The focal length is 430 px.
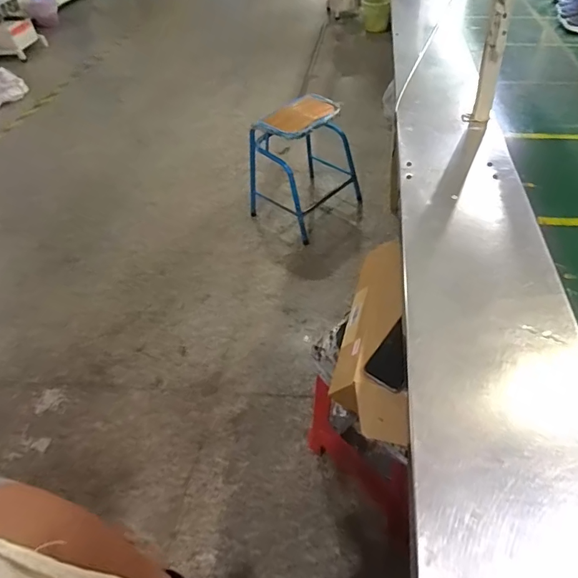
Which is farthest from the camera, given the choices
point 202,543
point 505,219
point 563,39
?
point 563,39

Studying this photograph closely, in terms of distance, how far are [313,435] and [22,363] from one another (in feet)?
3.103

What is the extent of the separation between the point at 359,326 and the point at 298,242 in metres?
0.943

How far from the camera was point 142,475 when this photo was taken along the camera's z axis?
127.4cm

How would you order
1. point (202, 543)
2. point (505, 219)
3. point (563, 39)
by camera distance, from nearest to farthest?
1. point (505, 219)
2. point (202, 543)
3. point (563, 39)

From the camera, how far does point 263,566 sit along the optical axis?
1111 millimetres

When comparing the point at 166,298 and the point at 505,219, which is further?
the point at 166,298

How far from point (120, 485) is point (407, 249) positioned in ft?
3.223

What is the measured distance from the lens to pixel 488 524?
0.496 m

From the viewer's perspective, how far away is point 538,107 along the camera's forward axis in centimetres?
108.6

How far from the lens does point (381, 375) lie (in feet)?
2.465

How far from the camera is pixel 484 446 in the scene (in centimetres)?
54.8

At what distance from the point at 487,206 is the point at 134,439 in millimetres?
1125

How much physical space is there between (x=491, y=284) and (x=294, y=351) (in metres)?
0.823

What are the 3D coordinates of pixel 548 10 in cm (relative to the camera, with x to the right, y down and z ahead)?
(116.8, -125.4, 161.4)

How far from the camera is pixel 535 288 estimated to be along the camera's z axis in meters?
0.688

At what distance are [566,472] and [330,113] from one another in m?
1.363

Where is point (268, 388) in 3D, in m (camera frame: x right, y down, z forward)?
(-0.047, 0.285, 1.373)

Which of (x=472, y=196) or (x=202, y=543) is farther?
(x=202, y=543)

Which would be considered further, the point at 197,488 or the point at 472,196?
the point at 197,488

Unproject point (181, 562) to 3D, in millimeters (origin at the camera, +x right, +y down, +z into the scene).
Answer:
(-229, 613, 1142)

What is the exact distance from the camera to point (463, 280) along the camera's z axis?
28.81 inches

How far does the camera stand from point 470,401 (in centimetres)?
58.9
